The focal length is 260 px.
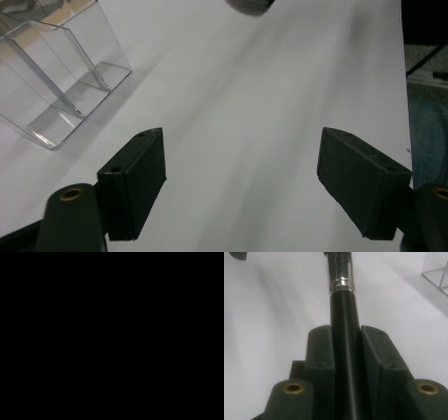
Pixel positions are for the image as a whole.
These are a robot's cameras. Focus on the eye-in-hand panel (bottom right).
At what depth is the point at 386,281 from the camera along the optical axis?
0.347 meters

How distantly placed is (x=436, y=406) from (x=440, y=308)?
0.269 meters

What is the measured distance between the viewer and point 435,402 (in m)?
0.064

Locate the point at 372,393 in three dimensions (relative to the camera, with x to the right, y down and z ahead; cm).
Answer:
(1.1, 1.7, 7.9)

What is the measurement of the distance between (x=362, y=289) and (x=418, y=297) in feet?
0.226

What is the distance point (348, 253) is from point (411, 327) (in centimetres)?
16.0

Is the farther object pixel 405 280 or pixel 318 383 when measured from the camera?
pixel 405 280

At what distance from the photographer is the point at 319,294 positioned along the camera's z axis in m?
0.322

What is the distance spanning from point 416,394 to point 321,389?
0.025 metres

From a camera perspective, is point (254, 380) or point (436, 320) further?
point (436, 320)

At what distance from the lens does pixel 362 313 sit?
11.72 inches

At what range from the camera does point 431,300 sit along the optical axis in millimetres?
319

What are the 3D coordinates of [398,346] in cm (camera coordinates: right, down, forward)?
(6.2, 1.1, 26.2)

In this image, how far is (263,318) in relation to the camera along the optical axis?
0.945 ft

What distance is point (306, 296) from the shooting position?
0.318 metres

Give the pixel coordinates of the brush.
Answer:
[341, 300]

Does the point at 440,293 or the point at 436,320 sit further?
the point at 440,293

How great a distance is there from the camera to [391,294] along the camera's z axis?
0.325m
